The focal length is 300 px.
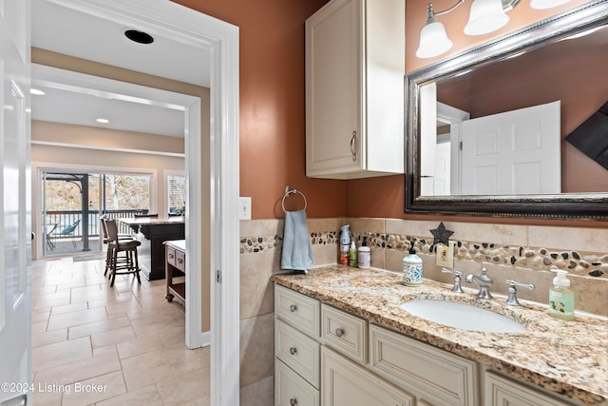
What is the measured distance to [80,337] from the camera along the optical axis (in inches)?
113

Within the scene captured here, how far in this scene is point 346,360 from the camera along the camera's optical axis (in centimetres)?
120

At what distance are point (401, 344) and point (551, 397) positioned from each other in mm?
395

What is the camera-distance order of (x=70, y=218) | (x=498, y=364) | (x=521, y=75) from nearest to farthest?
(x=498, y=364) → (x=521, y=75) → (x=70, y=218)

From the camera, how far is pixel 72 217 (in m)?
7.02

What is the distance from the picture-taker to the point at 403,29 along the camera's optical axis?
1.60m

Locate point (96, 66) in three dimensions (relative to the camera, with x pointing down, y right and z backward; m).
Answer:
(-1.07, -1.62, -2.33)

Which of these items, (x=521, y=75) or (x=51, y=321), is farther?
(x=51, y=321)

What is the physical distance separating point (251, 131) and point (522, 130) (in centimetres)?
125

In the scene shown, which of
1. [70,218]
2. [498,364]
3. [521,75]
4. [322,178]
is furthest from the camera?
[70,218]

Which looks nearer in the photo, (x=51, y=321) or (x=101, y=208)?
(x=51, y=321)

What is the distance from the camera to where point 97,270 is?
18.3 ft

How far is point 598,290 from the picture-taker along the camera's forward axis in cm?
102

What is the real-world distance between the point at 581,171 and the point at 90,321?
4182 millimetres

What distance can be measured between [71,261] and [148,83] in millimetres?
5778

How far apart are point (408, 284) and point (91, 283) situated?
510 centimetres

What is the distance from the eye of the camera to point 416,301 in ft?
4.16

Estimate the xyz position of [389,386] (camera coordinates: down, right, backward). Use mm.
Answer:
(629, 292, -1024)

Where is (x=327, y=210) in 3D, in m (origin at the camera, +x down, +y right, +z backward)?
(0.05, 0.15, -1.93)

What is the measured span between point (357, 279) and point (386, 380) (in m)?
0.54

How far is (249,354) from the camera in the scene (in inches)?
62.9

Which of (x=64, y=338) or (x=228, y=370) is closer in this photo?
(x=228, y=370)

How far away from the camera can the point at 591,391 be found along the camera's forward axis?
61 cm
